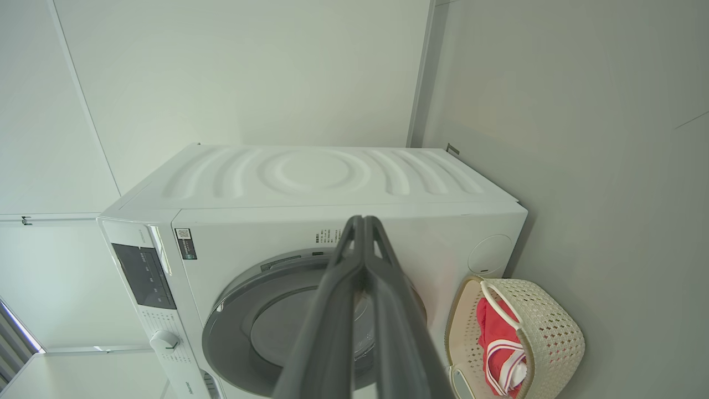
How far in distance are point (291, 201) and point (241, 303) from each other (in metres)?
0.210

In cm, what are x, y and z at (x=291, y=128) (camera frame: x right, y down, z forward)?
(-21.7, -32.3, 94.0)

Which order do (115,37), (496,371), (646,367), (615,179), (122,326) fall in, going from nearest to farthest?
(646,367) → (615,179) → (496,371) → (115,37) → (122,326)

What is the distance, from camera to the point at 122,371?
4.088ft

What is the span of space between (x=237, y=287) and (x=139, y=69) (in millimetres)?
789

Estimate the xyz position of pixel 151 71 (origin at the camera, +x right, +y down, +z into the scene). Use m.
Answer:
(-0.614, -0.456, 0.799)

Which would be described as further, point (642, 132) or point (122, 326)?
point (122, 326)

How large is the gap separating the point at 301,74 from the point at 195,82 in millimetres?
326

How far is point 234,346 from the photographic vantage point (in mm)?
567

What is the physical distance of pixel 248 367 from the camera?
0.621 m

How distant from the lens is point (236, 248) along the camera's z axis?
0.486 metres

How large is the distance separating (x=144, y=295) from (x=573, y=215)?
843 millimetres

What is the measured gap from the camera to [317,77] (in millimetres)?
876

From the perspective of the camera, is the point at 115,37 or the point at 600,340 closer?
the point at 600,340

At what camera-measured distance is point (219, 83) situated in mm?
842

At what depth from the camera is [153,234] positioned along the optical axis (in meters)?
0.462

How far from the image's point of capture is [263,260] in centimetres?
50.3

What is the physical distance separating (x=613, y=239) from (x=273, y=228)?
558 mm

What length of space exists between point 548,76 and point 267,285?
25.87 inches

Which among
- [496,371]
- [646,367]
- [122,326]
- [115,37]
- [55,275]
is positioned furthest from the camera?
[122,326]

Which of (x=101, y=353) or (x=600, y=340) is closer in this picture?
(x=600, y=340)

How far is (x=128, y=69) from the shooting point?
0.786 m

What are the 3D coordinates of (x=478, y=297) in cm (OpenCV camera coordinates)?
(26.0, 15.8, 56.3)
